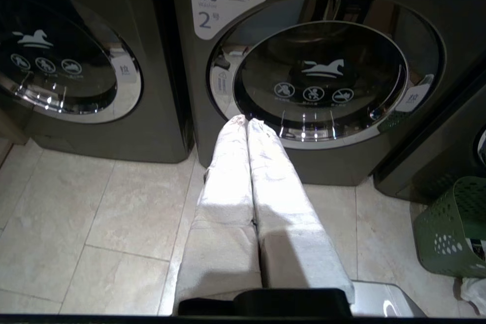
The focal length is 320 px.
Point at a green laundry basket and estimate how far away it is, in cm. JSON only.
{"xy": [482, 211], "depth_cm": 114.4}
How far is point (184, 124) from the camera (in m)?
1.215
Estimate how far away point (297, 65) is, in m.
0.782
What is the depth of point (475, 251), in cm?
118.0
